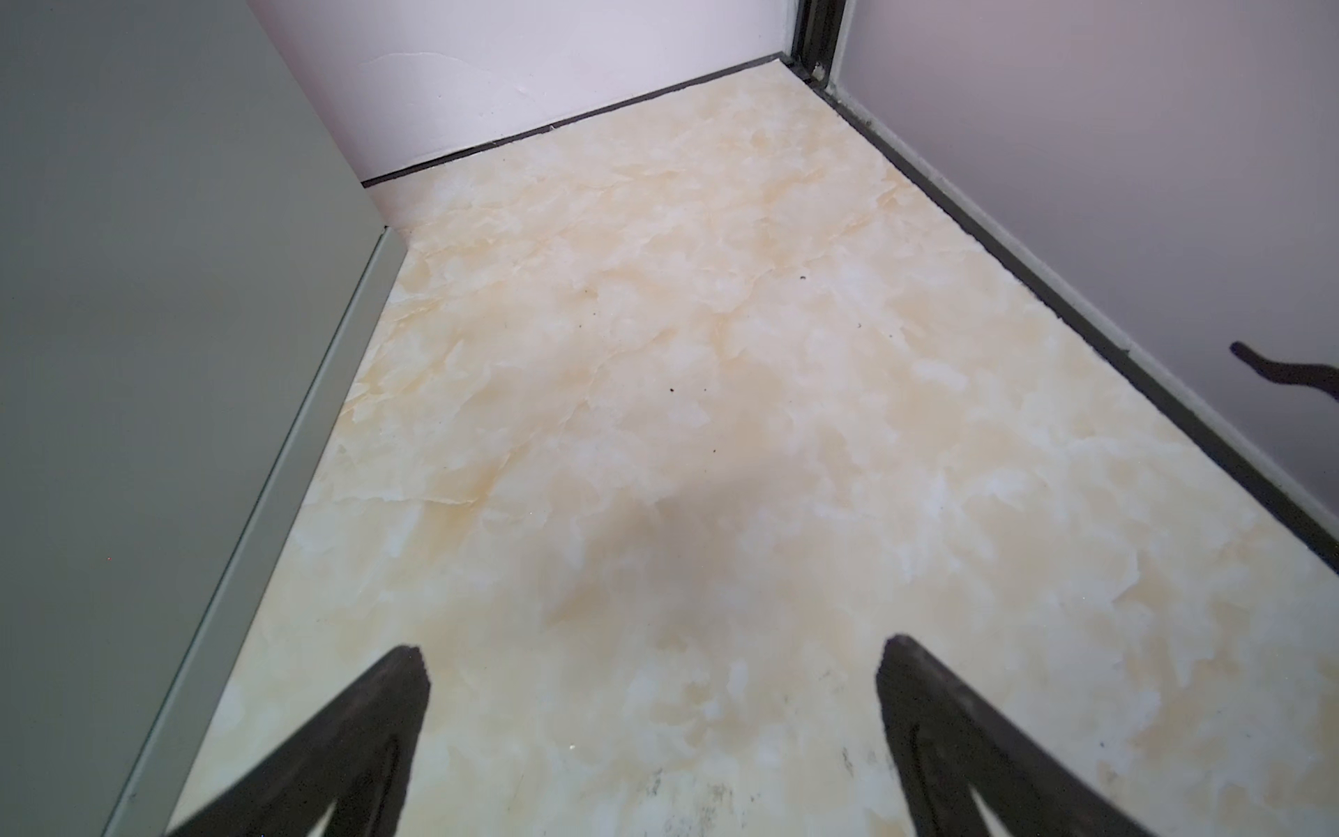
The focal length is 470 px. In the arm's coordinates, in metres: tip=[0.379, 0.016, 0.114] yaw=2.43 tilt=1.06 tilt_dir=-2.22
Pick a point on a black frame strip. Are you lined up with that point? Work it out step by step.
Black frame strip: at (546, 126)
Going straight down, the gripper lands at: (676, 696)
Offset right in the picture ≈ -0.094 m
Offset up in the picture ≈ 0.393 m
Picture right, in the arm's axes = (cos(yaw), sin(yaw)) = (cos(2.43), sin(2.43)) = (-0.757, 0.653)
Picture up, in the arm's axes = (-sin(yaw), cos(yaw)) = (-0.653, -0.757)
Move = offset right × picture right + offset up × picture up = -0.094 × (-0.757, 0.653) + 0.393 × (-0.653, -0.757) = (-0.185, -0.359) m
Target = tip + move = (0.379, 0.016) + (-0.185, -0.359) = (0.194, -0.343) m
Length of the move = √((-0.185)² + (-0.359)²) = 0.404 m
Lined up (within 0.02 m)? 0.404 ≥ 0.02, so no
